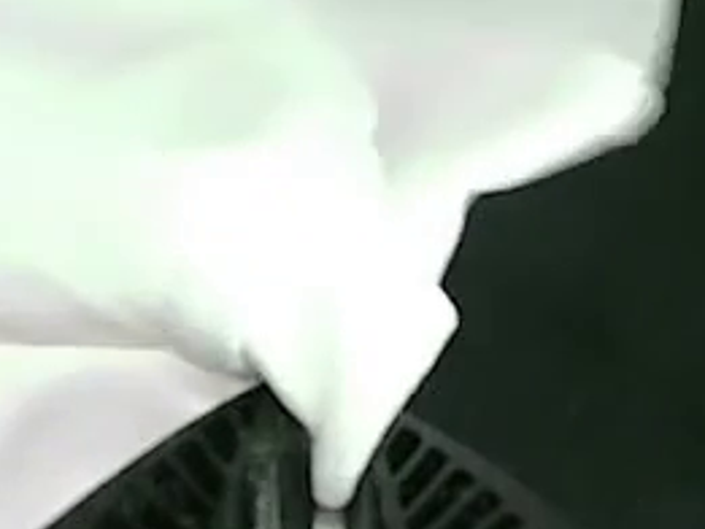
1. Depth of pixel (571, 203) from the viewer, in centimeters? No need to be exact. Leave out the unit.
22
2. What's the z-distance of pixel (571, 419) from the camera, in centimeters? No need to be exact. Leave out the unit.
23
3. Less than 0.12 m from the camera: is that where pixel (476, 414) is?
no
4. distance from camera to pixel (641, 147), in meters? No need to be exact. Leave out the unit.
0.22
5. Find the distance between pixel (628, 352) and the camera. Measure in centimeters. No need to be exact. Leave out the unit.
23
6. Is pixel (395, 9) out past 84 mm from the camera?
yes
